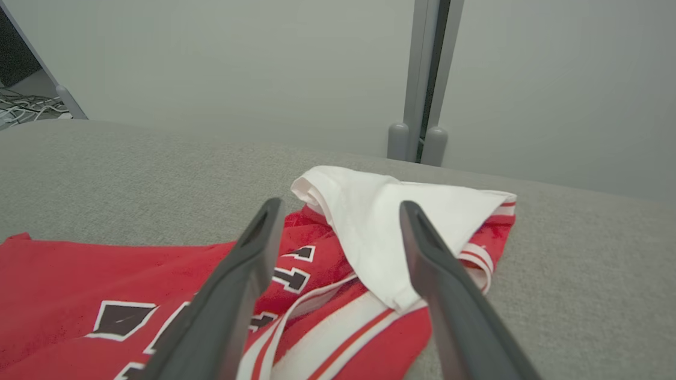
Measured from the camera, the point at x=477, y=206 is 19.8 cm away.
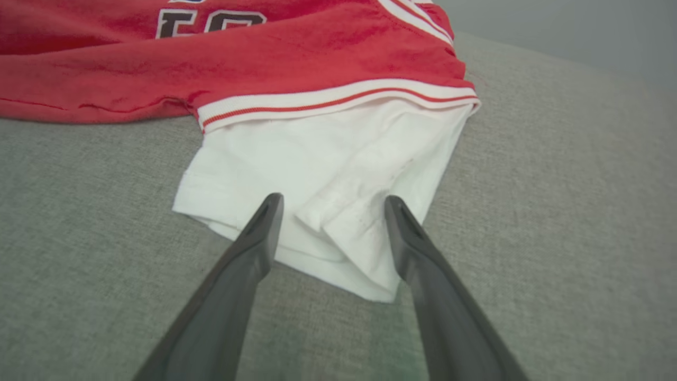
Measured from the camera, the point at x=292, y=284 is 10.1 cm away.
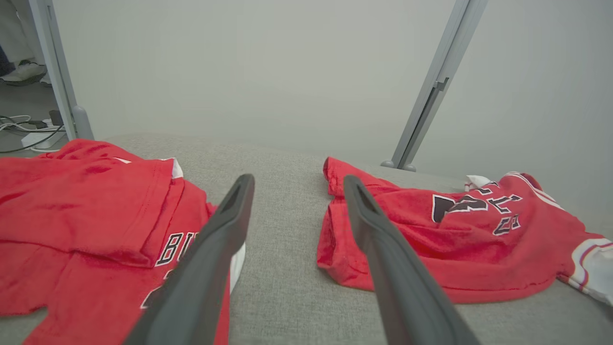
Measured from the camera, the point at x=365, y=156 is 71.2 cm away.
